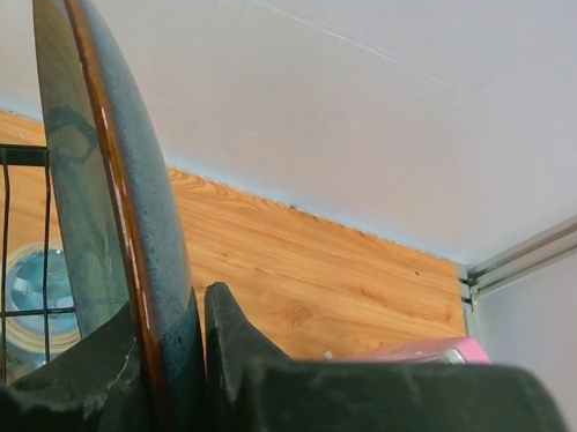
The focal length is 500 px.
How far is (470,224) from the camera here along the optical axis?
0.69 m

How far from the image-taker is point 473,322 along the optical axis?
2.403 feet

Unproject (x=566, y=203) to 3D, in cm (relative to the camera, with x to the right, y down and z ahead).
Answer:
(32.1, -1.4, 64.1)

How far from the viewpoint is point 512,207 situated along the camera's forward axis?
2.136 ft

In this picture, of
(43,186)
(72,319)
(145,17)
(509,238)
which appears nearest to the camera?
(72,319)

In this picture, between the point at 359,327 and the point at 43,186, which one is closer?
the point at 43,186

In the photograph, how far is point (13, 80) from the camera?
49.9 centimetres

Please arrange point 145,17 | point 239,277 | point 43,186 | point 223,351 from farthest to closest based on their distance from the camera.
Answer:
1. point 239,277
2. point 43,186
3. point 145,17
4. point 223,351

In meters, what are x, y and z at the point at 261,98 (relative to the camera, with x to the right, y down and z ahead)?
(-0.029, -0.121, 0.519)

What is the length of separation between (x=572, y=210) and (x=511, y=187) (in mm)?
90

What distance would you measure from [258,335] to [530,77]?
1.563 ft

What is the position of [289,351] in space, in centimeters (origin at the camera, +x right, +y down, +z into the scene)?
(-0.1, 14.9, 54.9)

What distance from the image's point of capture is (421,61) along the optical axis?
0.48 m

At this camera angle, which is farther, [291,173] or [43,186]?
[291,173]

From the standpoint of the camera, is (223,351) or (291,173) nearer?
(223,351)

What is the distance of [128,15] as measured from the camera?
439mm

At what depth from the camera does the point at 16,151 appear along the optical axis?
0.25 m

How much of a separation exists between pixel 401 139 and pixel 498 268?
28.9 centimetres

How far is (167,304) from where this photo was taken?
91 mm

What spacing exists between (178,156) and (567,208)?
46.7 centimetres

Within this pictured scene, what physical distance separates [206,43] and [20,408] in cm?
46.6

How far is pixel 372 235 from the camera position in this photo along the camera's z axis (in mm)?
701
